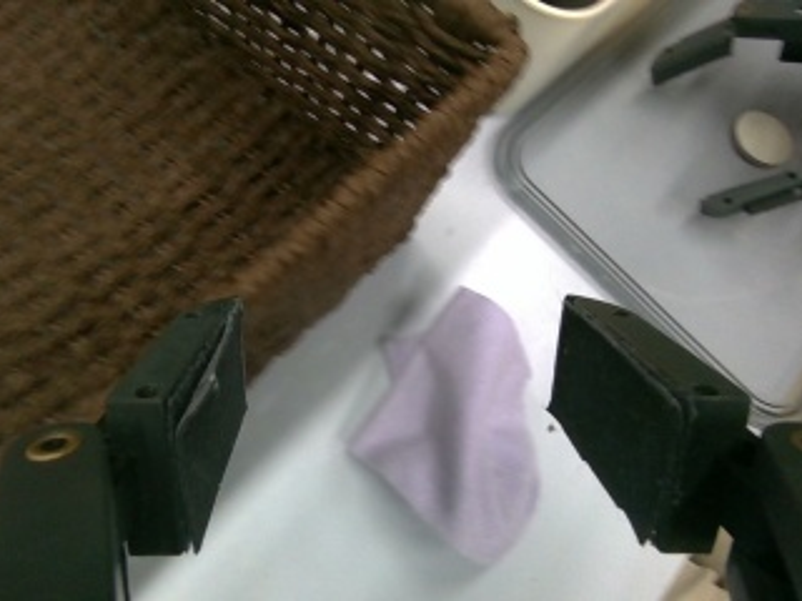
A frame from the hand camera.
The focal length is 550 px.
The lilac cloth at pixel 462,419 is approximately 3.4 inches in width.
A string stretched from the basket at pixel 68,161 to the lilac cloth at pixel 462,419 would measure 8.1 inches.
